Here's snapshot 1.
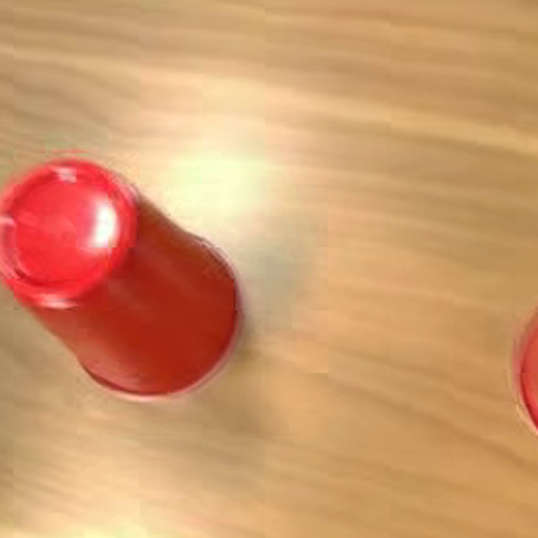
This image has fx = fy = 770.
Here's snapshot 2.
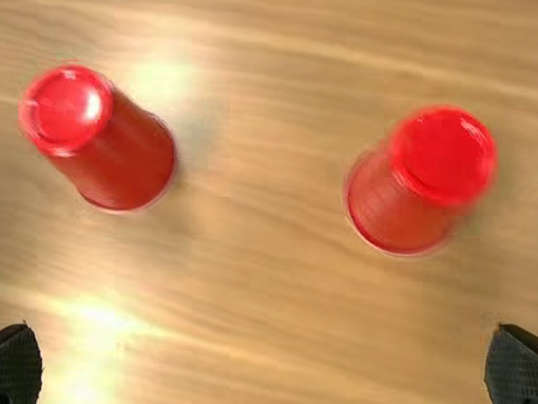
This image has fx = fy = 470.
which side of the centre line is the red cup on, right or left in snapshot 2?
Left
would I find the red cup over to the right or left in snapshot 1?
Left
